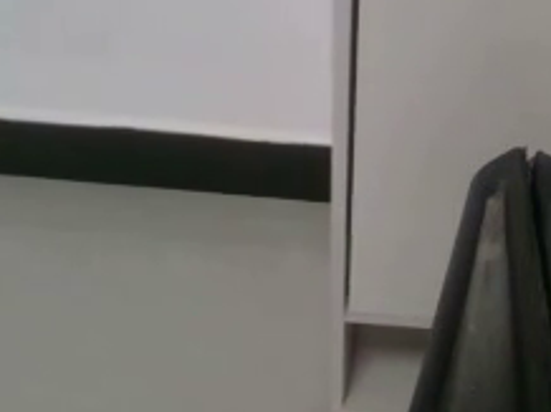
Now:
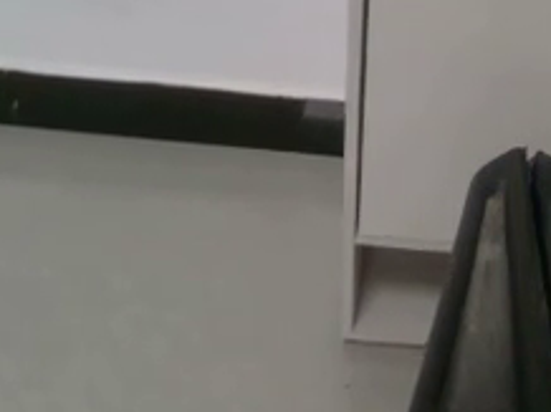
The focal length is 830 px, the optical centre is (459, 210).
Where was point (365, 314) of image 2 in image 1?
[357, 388]
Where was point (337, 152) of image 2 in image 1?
[324, 197]
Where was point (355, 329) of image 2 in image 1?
[346, 404]
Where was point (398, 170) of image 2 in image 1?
[389, 248]
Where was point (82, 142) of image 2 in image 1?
[51, 191]
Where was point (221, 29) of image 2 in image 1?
[199, 71]
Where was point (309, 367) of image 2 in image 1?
out of view
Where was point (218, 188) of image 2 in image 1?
[198, 241]
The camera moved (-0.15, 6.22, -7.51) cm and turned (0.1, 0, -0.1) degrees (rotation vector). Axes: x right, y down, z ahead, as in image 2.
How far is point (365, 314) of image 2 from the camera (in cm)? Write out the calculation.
Match in image 1: (357, 388)
Lens distortion: small
Without the rotation = (357, 388) rotated by (-0.1, 0, 0.1) degrees = (357, 389)
Parallax in y = 389 - 314 = 75 px
Pixels from centre = 389 - 210 = 179 px
Depth = (focal length · move down - pixels from centre · move ahead) / parallax = (830 · 6.22 - 179 · (-7.51)) / 75 = (5162.6 - (-1344.29)) / 75 = 6506.89 / 75 = 86.8 cm
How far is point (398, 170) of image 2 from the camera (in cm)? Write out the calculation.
Match in image 1: (389, 248)
Lens distortion: small
Without the rotation = (389, 248) rotated by (-0.1, 0, 0.1) degrees = (389, 249)
Parallax in y = 249 - 170 = 79 px
Pixels from centre = 249 - 210 = 39 px
Depth = (focal length · move down - pixels from centre · move ahead) / parallax = (830 · 6.22 - 39 · (-7.51)) / 79 = (5162.6 - (-292.89)) / 79 = 5455.49 / 79 = 69.1 cm
